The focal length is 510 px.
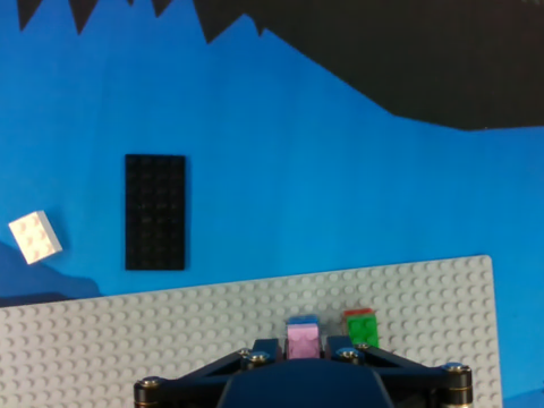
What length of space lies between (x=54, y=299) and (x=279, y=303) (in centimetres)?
12.7

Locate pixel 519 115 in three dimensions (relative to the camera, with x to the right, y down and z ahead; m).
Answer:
(0.142, -0.051, 0.286)

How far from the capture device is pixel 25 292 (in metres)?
0.300

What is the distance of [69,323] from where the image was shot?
0.976 feet

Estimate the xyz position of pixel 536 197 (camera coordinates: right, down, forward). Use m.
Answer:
(0.153, -0.004, 0.288)

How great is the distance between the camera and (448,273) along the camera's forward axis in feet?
0.951

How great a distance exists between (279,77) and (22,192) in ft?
0.516

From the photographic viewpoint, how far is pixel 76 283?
0.299m

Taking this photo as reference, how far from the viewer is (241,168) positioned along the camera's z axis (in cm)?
29.3

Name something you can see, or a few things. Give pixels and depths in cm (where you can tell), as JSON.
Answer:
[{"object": "grey baseplate", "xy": [111, 333], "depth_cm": 29.6}, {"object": "green block", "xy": [363, 332], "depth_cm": 28.2}, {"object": "white block", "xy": [34, 236], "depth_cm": 29.2}, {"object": "pink Lego block", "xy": [303, 339]}, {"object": "flat black plate", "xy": [154, 212], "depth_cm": 29.3}]

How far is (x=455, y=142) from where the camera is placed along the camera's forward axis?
288mm

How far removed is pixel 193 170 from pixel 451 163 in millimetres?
148

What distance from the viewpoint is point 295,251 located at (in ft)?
0.963

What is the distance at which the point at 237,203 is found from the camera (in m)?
0.294

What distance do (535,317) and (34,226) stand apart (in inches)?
11.38
